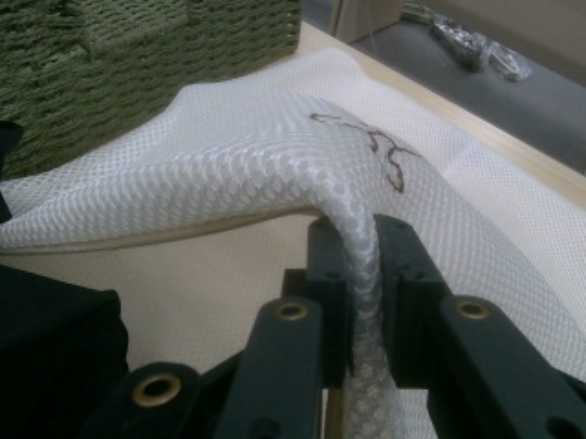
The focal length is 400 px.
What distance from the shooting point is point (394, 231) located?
90 mm

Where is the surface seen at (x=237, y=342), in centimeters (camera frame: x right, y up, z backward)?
(-3.1, -7.0, -22.7)

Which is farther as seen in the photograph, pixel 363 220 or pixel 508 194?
pixel 508 194

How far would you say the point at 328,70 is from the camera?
1.331 ft

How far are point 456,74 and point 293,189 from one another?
79.17 inches

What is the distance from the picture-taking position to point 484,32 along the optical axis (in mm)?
1298

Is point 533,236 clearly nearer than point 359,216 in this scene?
No

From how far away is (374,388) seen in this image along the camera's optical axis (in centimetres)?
8.2

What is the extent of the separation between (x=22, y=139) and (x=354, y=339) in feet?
0.878

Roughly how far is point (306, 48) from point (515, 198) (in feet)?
0.874

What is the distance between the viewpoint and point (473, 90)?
1.747m

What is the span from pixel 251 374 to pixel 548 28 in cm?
150.9

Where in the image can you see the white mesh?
(235,156)

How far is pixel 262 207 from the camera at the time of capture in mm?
94

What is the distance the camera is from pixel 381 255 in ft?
0.276

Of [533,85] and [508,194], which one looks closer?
[508,194]

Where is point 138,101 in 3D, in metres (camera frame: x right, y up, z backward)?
(-0.118, 0.091, -0.313)

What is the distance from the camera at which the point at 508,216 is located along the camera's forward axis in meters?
0.316
